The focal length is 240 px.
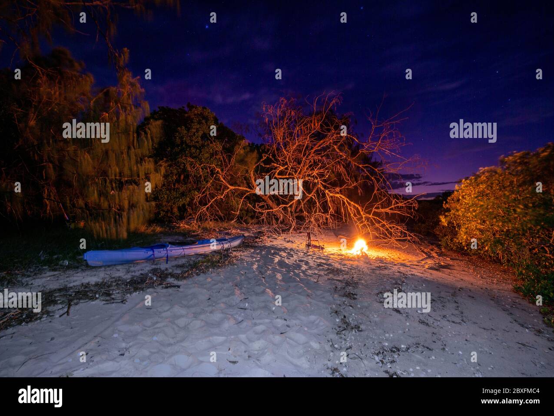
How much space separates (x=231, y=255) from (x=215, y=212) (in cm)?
482

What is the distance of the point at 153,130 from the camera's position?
822 centimetres

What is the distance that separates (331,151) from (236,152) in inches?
135

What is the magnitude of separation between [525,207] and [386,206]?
11.8ft

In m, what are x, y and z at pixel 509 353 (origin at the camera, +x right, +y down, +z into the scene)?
(2.85, 1.78, 2.86)

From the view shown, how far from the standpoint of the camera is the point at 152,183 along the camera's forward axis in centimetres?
819

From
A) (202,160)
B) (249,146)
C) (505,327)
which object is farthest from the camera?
(249,146)

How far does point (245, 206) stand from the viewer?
38.2ft

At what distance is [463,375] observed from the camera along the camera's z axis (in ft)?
8.25

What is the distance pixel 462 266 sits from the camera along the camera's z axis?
6.58 meters

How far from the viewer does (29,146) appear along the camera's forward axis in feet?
20.8

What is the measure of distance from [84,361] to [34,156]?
6.93 m

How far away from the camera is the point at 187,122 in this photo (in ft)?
35.5

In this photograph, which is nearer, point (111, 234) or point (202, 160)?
point (111, 234)

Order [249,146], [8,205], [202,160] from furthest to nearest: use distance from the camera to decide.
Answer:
[249,146] → [202,160] → [8,205]

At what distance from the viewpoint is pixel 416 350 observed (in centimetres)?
283

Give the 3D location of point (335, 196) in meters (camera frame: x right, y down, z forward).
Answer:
(2.00, -0.38, 8.06)

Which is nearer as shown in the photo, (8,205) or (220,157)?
(8,205)

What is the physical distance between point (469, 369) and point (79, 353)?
165 inches

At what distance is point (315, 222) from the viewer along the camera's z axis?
783 cm

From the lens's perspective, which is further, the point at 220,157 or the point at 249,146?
the point at 249,146

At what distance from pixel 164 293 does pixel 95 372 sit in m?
1.69

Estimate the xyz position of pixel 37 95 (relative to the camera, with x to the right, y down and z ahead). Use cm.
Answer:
(-642, -302, 636)
